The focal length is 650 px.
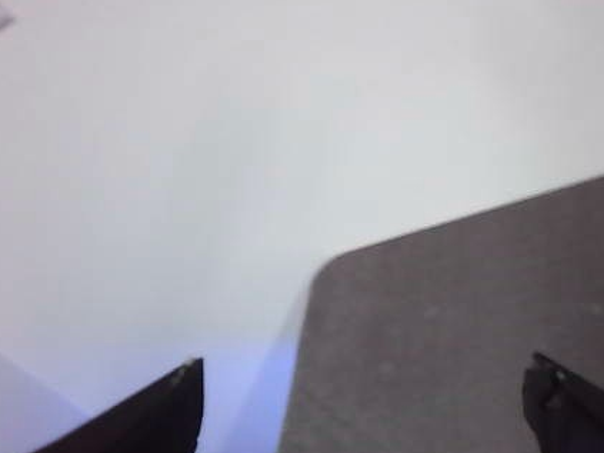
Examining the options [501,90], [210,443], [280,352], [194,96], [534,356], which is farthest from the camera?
[210,443]

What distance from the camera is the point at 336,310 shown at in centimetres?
87.5

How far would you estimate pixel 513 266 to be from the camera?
76.2 centimetres

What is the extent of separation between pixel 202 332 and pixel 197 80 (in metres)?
0.464

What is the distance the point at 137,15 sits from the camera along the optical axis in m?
0.773

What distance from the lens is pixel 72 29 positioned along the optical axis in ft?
2.619

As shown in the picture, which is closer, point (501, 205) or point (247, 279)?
point (501, 205)

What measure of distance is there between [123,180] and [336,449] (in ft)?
1.552

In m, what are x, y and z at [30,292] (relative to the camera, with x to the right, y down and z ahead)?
(-0.442, 0.109, 1.117)

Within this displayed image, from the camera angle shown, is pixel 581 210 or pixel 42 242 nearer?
pixel 581 210

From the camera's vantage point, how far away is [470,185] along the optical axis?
0.818 metres

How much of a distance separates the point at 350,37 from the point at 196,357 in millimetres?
655

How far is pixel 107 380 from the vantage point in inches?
49.16

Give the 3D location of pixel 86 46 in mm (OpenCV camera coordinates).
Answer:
(-254, -213, 811)

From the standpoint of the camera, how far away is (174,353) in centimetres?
115.6

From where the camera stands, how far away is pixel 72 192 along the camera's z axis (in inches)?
37.81

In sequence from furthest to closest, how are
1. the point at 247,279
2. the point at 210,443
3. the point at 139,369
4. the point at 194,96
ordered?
the point at 210,443 > the point at 139,369 > the point at 247,279 > the point at 194,96

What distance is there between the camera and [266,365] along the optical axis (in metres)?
1.124

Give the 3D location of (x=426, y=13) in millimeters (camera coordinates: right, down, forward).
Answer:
(133, -227, 691)

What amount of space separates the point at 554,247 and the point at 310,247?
1.146 feet

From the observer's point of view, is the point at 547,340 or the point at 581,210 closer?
the point at 547,340

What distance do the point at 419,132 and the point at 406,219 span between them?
140 mm

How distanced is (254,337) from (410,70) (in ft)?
1.791
